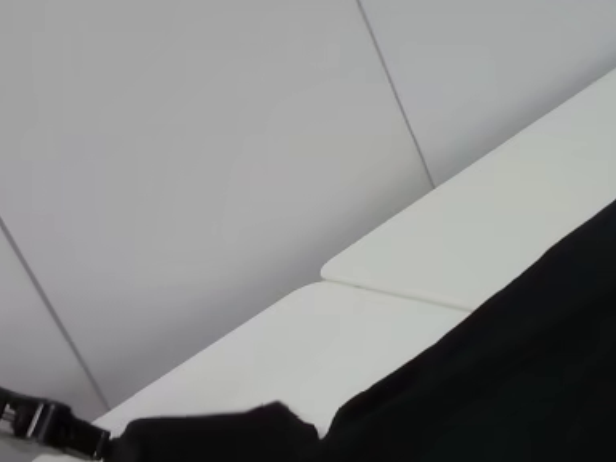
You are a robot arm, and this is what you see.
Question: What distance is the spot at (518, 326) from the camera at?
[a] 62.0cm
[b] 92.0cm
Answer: a

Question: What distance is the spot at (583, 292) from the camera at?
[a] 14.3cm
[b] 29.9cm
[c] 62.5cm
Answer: c

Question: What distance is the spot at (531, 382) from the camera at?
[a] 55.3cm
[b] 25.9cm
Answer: a

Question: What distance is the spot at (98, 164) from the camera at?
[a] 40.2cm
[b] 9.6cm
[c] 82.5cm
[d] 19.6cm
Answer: c

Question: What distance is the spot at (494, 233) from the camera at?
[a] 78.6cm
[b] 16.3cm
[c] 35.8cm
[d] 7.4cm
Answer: a

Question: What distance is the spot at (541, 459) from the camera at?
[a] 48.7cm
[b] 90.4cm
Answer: a

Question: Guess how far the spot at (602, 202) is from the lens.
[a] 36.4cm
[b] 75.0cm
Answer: b

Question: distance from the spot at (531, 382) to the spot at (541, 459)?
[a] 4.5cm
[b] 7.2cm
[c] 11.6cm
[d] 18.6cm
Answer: b

